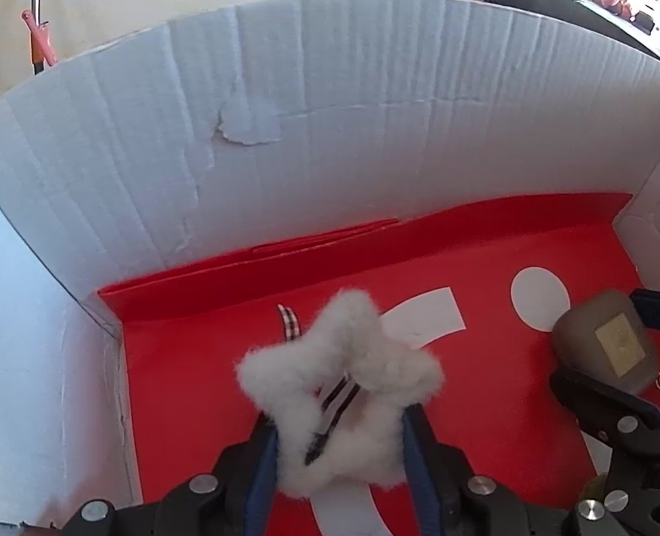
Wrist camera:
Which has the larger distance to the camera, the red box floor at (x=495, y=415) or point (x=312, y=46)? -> red box floor at (x=495, y=415)
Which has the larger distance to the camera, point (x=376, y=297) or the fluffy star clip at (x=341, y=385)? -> point (x=376, y=297)
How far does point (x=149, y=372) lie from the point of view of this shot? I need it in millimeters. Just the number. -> 131
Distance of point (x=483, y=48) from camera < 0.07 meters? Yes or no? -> No
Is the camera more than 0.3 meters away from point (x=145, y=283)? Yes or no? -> No
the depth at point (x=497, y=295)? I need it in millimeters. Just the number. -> 153
